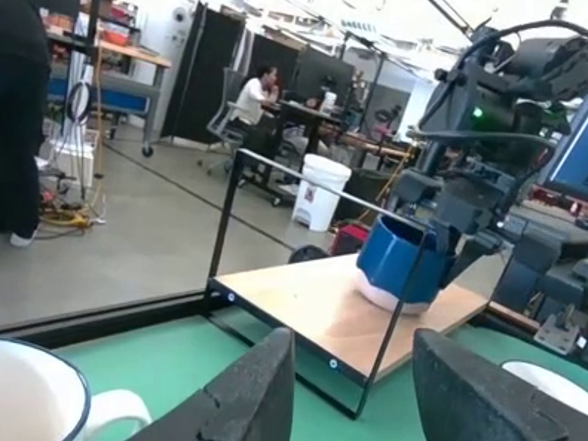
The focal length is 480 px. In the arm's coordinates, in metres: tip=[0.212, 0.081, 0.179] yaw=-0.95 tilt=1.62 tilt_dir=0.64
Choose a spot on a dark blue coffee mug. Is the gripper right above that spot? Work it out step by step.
Dark blue coffee mug: pixel (401, 260)
Spot straight below the gripper: below the picture
Offset right in the picture ≈ 0.119 m
Offset up in the picture ≈ 0.419 m
Picture right, in the arm's axes = (cos(yaw), sin(yaw)) = (cos(-0.95), sin(-0.95)) = (0.582, -0.813)
Picture up, in the arm's axes = (-sin(yaw), cos(yaw)) = (0.813, 0.582)
Move = offset right × picture right + offset up × picture up = 0.119 × (0.582, -0.813) + 0.419 × (0.813, 0.582) = (0.410, 0.147) m
New position = tip + move = (0.212, 0.081) + (0.410, 0.147) = (0.622, 0.228) m
Length of the move = √(0.410² + 0.147²) = 0.436 m
Lined up (within 0.02 m)? 0.436 ≥ 0.02, so no
